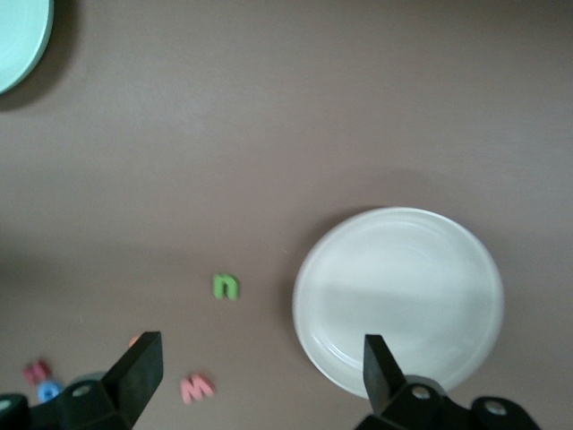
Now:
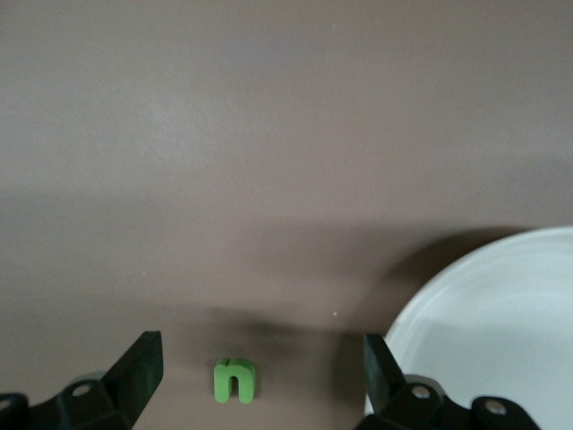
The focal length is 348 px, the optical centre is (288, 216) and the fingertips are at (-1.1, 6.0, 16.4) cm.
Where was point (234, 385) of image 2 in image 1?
[224, 289]
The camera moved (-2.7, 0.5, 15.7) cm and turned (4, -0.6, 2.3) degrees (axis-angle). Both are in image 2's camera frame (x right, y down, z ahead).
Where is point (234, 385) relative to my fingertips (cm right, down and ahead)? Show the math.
In image 1: (224, 289)
Lens distortion: small
Without the rotation = (224, 289) rotated by (-4, 0.6, -2.3) degrees = (230, 317)
Parallax in y = 317 - 385 = -68 px
Pixels from centre = 317 - 216 = 101 px
Depth = (focal length · move down - pixels from centre · move ahead) / parallax = (348 · 0.5 - 101 · 15.7) / (-68) = (174 - 1585.7) / (-68) = -1411.7 / (-68) = 20.8 cm
Right of the camera = (x - centre x) · depth / focal length = (234 - 288) · 20.8 / 348 = -3.2 cm
Down from the camera = (y - centre y) · depth / focal length = (385 - 216) · 20.8 / 348 = 10.1 cm
Offset = (right, down, depth) - fingertips = (-3.2, 10.1, 20.8) - (-1.1, 6.0, 16.4) = (-2.1, 4.1, 4.4) cm
Between the fingers? no
